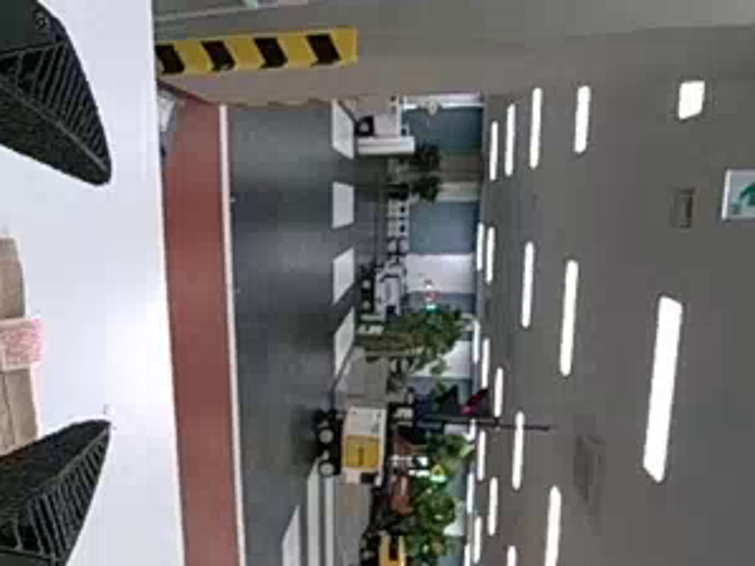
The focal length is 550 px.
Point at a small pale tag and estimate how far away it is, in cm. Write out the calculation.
Location: (18, 332)
Edge pixels: (18, 319), (18, 370)
Size in the image = 370 − 319 = 51 px
Physical size ≈ 2.6 cm
Depth = focal length × physical size ÷ size in the image = 550 × 2.6 ÷ 51 = 28.0 cm
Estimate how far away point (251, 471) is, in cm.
356.2
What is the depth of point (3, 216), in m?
0.288
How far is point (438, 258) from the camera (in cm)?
1184.3
